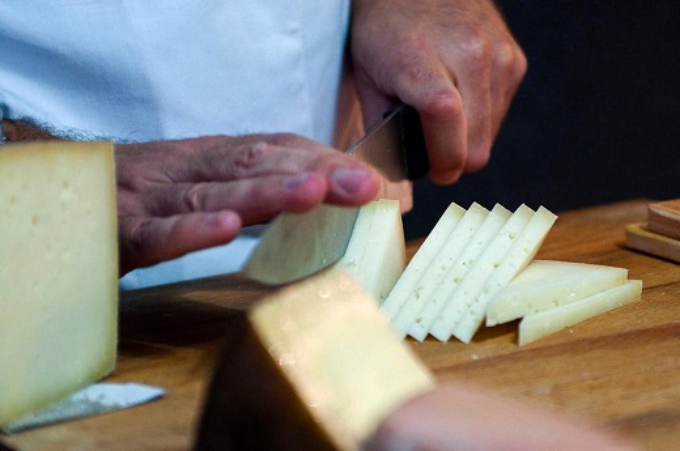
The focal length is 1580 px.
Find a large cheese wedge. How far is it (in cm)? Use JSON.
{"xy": [551, 288], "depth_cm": 101.3}
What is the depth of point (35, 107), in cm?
114.6
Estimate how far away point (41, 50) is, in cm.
114.1
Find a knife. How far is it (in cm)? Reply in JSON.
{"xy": [334, 221], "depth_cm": 104.3}
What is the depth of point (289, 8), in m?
1.24
